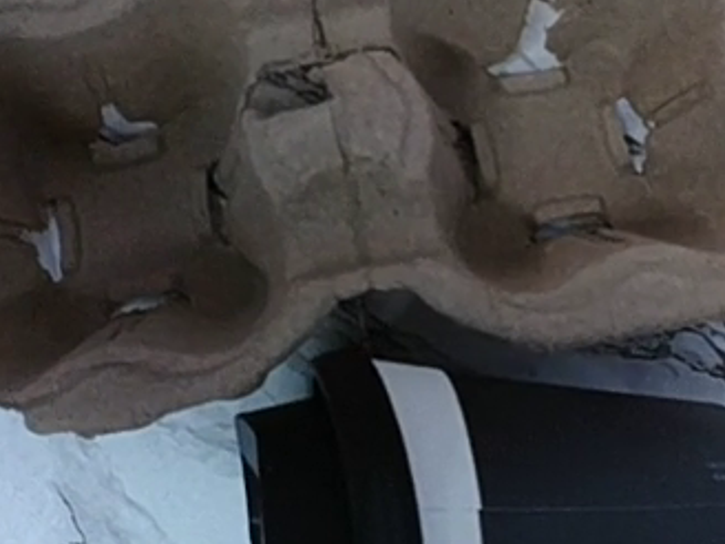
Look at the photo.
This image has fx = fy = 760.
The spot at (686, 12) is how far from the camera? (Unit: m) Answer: Approx. 0.17 m
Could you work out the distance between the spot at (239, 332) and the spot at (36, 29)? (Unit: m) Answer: Approx. 0.08 m
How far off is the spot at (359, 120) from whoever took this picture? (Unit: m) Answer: Approx. 0.15 m
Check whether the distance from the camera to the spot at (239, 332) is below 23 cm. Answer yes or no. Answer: Yes
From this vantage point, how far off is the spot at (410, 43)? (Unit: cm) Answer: Approx. 18 cm
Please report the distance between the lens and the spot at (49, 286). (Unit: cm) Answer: Approx. 18 cm
